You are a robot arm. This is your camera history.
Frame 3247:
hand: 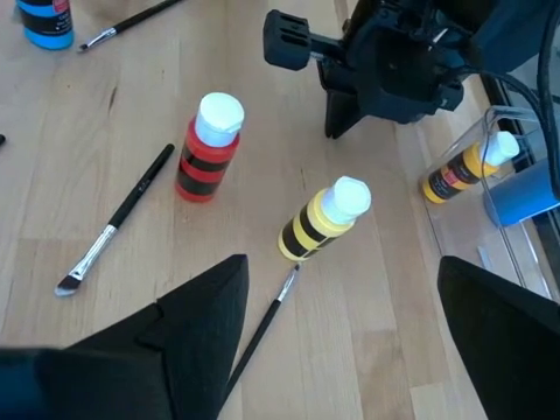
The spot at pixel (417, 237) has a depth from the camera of 0.374 m.
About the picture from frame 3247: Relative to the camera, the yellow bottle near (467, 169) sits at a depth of 0.346 m.
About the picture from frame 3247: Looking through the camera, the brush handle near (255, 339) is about 0.278 m away.
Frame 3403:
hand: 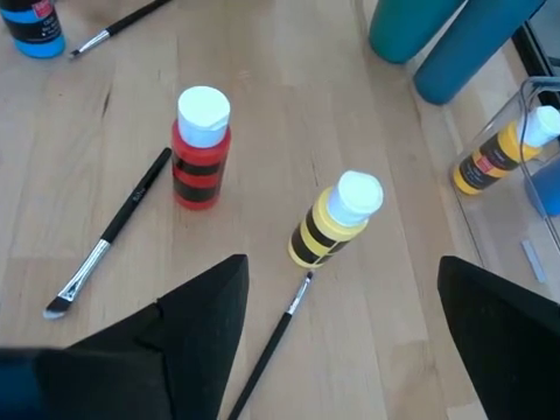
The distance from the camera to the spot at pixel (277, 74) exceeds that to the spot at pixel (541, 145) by 0.079 m.
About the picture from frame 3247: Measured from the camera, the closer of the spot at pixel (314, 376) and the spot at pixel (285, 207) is the spot at pixel (314, 376).
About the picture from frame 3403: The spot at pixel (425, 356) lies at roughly 0.277 m from the camera.
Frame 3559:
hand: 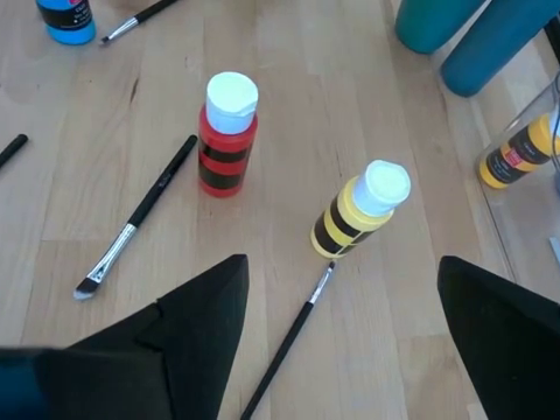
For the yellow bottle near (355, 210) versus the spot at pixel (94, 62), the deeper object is the spot at pixel (94, 62).
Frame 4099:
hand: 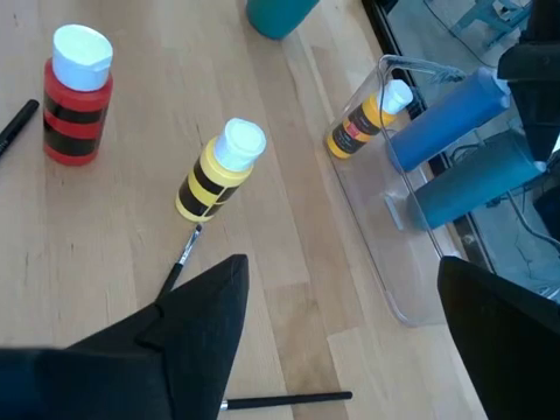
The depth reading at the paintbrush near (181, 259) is 0.280 m.
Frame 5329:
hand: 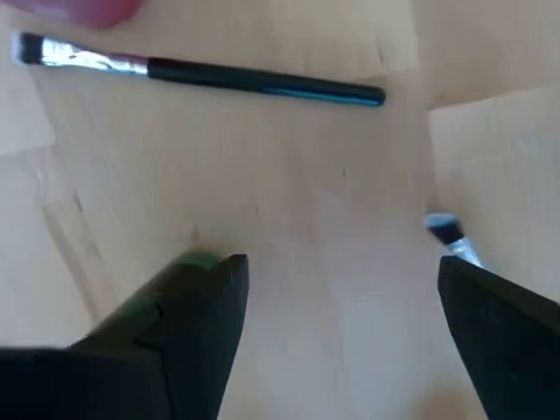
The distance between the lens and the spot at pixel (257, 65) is 0.133 m.
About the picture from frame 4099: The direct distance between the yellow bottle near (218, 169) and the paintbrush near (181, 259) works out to 0.078 m.
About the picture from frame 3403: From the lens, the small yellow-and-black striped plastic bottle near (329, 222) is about 0.221 m away.
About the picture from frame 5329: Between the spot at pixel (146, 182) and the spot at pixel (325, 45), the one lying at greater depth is the spot at pixel (146, 182).
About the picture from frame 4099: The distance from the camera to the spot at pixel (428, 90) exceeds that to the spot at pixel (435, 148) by 0.099 m.
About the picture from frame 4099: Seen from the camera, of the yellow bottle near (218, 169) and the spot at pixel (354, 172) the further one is the spot at pixel (354, 172).
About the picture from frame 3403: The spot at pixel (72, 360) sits 0.042 m from the camera.
